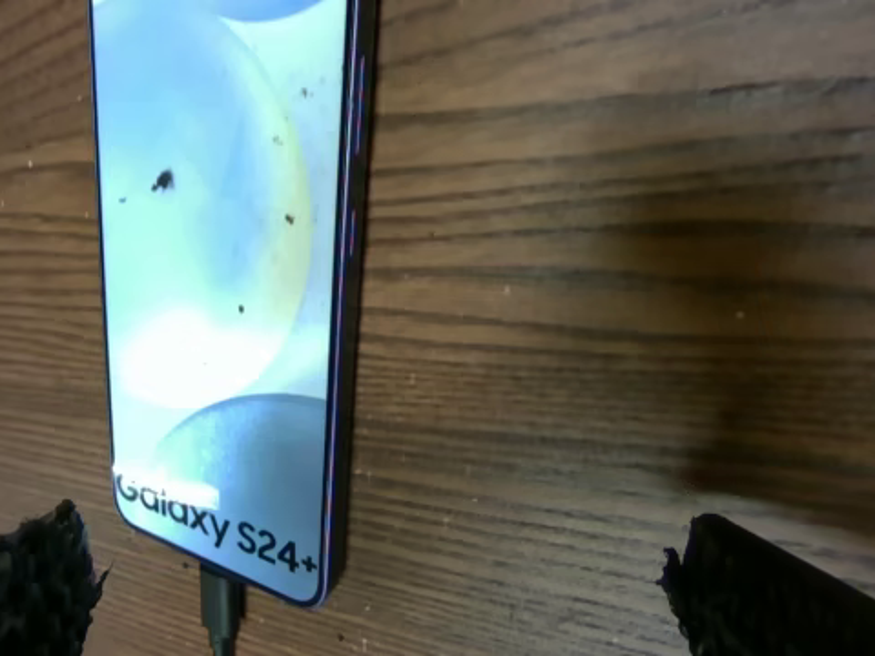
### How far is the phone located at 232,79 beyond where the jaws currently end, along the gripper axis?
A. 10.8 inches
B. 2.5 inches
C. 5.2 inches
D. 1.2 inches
B

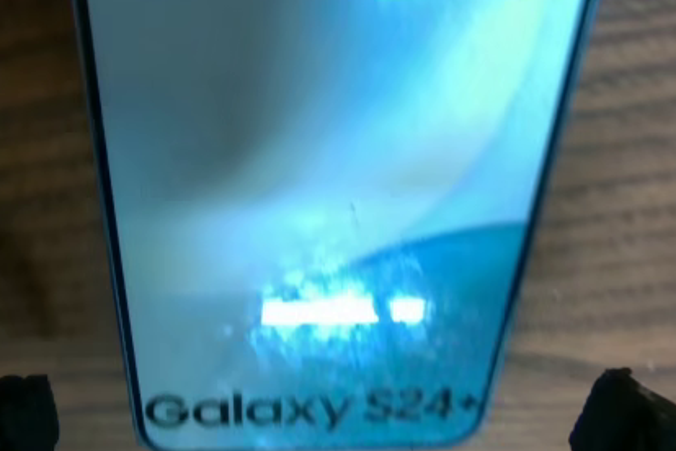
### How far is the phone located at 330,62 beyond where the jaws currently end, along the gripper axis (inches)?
0.3 inches.

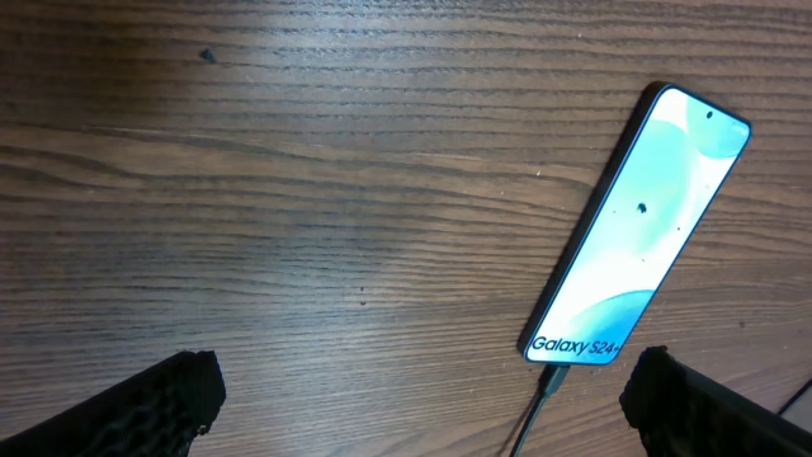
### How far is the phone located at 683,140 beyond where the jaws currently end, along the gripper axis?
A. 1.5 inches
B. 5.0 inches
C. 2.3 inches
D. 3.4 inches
B

